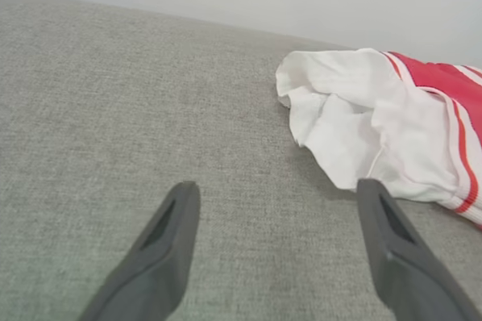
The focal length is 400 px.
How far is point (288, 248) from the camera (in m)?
0.154
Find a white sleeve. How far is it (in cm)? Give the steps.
Location: (367, 119)
Edge pixels: (290, 108), (448, 134)
Apparent size = √((448 - 290)² + (134 - 108)²) = 160 px
True size ≈ 8.3 cm
Distance from the camera = focal length × true size / apparent size = 400 × 8.3 / 160 = 20.8 cm
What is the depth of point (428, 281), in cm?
7.3
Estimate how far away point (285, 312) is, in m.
0.135
